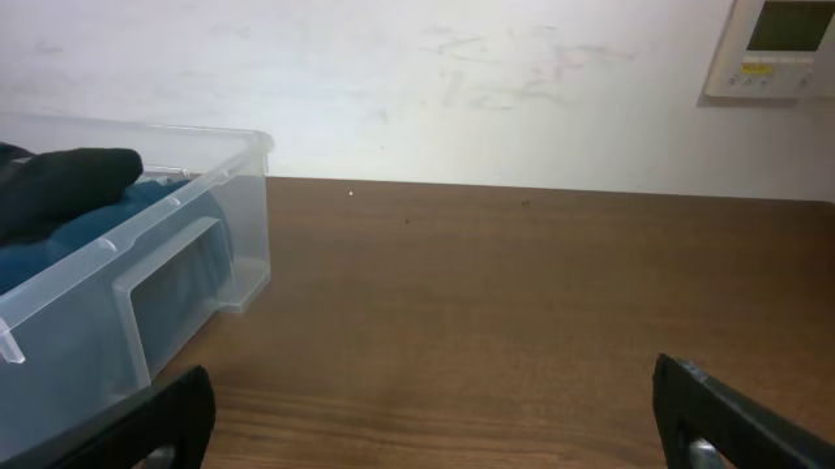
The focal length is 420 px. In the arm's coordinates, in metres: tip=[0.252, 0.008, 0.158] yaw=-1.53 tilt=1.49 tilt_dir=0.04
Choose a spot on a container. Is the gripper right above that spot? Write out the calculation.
Container: at (102, 317)
Spot straight below the gripper: below the image
Error right in the image ≈ -0.166 m
Error up in the image ≈ 0.107 m
Image right, in the arm's axes = (cos(yaw), sin(yaw)) = (cos(-1.53), sin(-1.53)) = (0.041, -0.999)
Image up, in the arm's axes = (-sin(yaw), cos(yaw)) = (0.999, 0.041)
Move = error right × image right + error up × image up = -0.166 × (0.041, -0.999) + 0.107 × (0.999, 0.041) = (0.100, 0.170) m
New position = tip + move = (0.252, 0.008) + (0.100, 0.170) = (0.352, 0.178) m
Distance to move = √(0.100² + 0.170²) = 0.197 m
Lined up (within 0.02 m)? 0.197 ≥ 0.02, so no
